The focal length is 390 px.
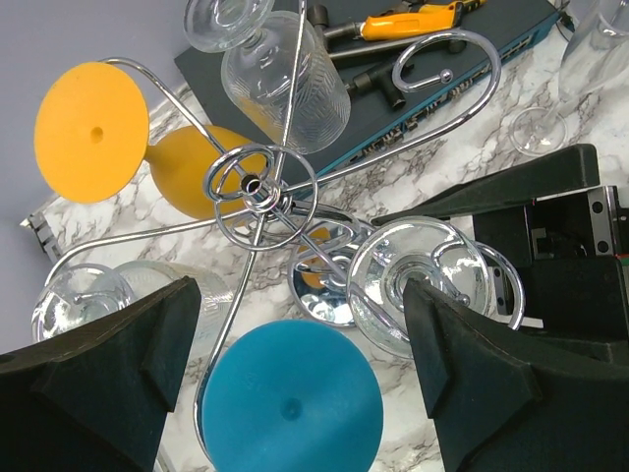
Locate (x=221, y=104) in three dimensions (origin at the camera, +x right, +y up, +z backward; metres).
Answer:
(-0.136, 0.193, -0.544)

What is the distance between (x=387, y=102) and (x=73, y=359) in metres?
0.479

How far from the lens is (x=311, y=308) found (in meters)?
0.505

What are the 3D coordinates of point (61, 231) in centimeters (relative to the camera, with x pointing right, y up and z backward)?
(-40.9, 1.5, -60.8)

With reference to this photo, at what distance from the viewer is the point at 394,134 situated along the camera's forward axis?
0.507 metres

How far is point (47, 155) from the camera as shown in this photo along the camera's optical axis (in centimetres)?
21.5

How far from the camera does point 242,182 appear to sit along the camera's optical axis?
7.03 inches

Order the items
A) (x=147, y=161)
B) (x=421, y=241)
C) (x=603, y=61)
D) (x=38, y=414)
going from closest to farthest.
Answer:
(x=38, y=414) → (x=421, y=241) → (x=147, y=161) → (x=603, y=61)

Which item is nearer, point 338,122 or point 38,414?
point 38,414

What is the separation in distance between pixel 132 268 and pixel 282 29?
16.0 centimetres

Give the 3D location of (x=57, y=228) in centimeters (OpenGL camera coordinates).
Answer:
(-41.7, 2.0, -61.1)

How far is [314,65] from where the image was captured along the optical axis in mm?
233

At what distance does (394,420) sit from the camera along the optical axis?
459mm

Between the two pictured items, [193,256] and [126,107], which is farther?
[193,256]

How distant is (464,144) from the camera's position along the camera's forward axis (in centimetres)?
50.8

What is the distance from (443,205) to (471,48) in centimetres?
35.8

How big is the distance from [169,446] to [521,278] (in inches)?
19.22

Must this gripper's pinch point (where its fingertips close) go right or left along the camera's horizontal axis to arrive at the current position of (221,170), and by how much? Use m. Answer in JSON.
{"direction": "left", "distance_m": 0.033}

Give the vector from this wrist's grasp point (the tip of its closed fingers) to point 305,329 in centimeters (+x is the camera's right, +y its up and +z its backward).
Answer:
(0.1, -1.9, -1.6)

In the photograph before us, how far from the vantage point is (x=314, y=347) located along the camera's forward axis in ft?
0.540

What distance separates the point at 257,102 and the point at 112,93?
8.2 centimetres

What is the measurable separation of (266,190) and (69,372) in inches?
4.84

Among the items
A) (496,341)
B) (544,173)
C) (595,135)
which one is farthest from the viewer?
(595,135)

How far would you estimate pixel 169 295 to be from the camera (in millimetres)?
121

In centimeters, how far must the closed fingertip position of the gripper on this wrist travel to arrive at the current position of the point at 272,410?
5.5

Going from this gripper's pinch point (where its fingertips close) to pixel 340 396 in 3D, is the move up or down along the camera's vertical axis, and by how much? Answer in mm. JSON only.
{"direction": "down", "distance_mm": 46}

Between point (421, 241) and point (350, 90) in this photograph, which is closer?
point (421, 241)
